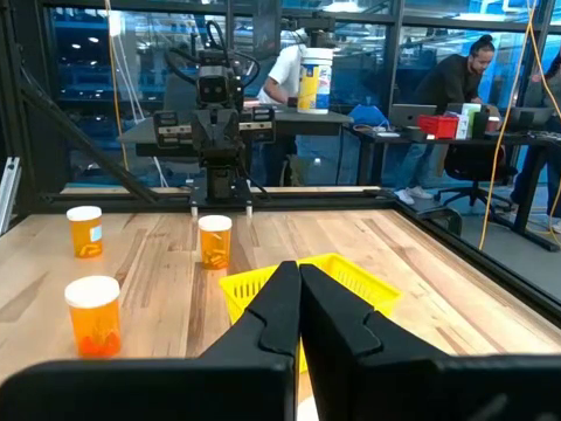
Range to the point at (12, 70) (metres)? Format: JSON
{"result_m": 0.601}

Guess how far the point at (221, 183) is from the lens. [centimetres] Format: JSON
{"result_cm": 73.9}

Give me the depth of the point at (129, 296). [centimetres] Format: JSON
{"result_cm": 44.7}

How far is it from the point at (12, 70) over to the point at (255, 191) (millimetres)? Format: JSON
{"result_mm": 482}

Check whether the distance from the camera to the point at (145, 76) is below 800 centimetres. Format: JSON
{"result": true}

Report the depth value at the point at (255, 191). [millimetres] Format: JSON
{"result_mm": 825}

